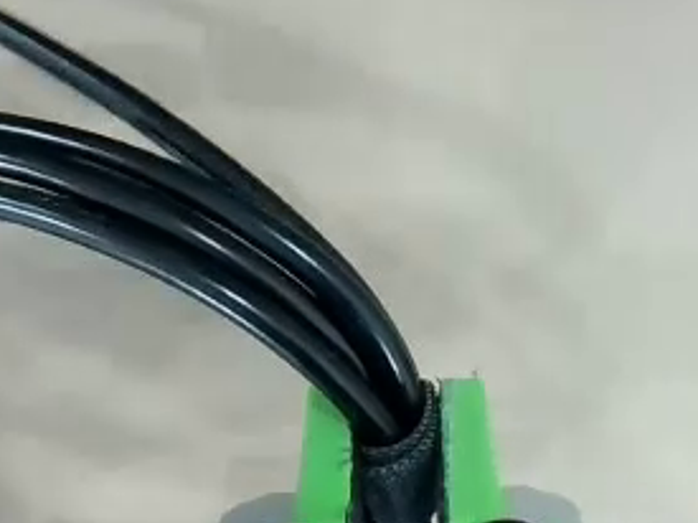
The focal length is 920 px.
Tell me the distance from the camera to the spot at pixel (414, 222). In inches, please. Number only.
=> 7.5
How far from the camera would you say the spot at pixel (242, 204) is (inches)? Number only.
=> 5.4
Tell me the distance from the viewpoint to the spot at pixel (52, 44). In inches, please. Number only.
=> 6.2
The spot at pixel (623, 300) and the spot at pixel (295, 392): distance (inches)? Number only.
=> 3.0
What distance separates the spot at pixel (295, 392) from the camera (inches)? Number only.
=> 8.2
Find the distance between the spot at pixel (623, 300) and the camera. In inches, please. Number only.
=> 7.7
